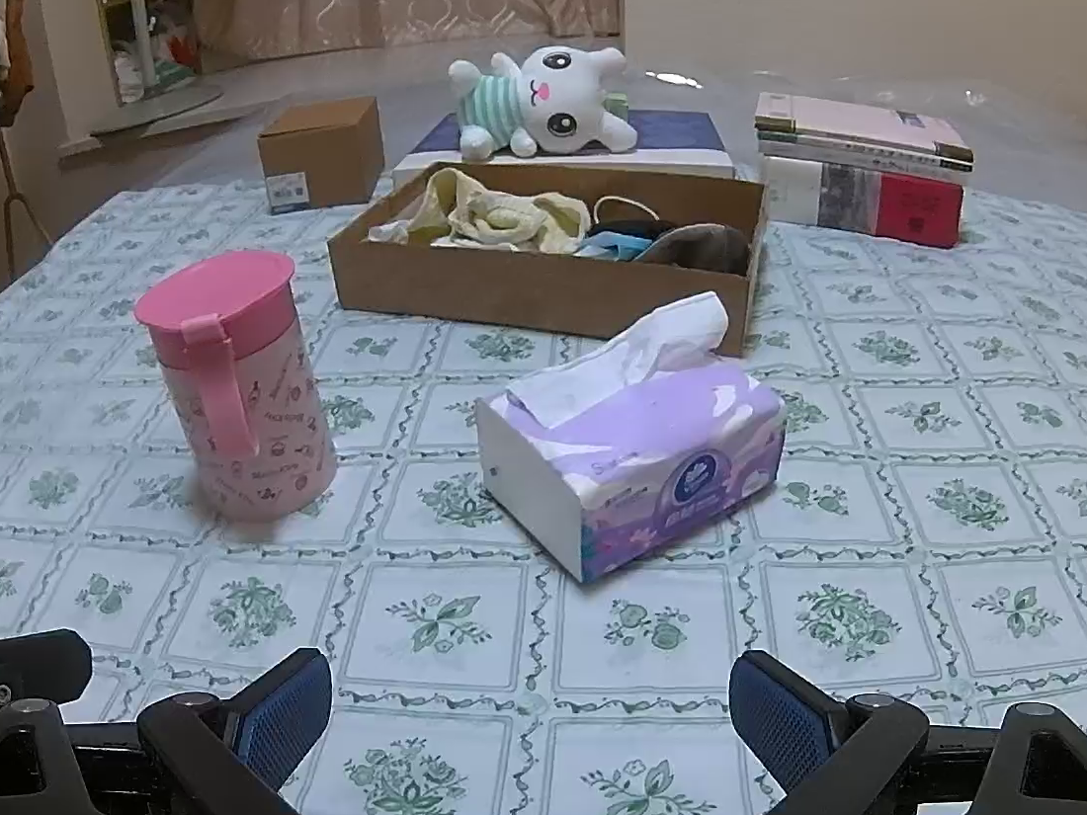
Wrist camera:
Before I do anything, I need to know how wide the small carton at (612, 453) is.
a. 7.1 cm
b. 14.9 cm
b
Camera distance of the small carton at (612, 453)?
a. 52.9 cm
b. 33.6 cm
b
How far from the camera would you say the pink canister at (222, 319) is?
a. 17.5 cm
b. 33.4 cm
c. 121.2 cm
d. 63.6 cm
b
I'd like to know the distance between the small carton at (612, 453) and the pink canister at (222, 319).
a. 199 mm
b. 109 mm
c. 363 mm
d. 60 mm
a
